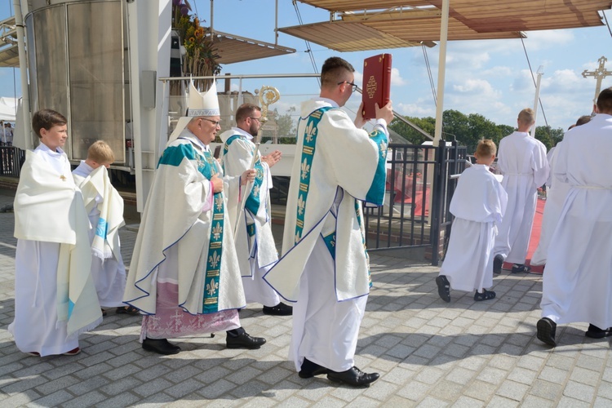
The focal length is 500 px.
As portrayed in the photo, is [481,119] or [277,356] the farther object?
[481,119]

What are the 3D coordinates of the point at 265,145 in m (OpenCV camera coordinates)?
(-0.68, -0.98, 8.44)

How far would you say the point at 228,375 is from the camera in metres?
3.68

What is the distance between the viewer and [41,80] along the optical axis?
34.9ft

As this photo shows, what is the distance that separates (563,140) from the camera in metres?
4.78

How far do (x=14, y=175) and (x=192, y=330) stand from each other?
15634mm

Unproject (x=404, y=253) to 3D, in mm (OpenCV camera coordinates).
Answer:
(1523, 765, 7742)

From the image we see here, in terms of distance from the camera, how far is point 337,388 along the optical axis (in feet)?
11.4

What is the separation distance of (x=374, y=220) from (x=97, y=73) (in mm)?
6021

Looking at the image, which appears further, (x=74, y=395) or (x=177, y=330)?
(x=177, y=330)

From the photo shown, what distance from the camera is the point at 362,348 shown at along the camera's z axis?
425 centimetres

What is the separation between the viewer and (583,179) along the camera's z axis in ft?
14.8

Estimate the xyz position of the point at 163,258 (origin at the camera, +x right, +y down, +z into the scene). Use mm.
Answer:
(-1089, 415, 3824)

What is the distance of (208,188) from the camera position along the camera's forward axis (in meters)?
3.86

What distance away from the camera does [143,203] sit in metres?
9.48

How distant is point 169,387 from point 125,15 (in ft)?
25.5

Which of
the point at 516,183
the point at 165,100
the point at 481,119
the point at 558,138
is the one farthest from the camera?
the point at 481,119

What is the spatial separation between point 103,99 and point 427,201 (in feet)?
20.9

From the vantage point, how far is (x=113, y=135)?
9.64m

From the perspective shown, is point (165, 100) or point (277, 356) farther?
point (165, 100)

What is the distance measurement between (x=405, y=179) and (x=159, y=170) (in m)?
4.26

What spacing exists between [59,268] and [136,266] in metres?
0.65

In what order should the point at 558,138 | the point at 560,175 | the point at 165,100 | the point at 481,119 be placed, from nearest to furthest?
the point at 560,175, the point at 165,100, the point at 558,138, the point at 481,119
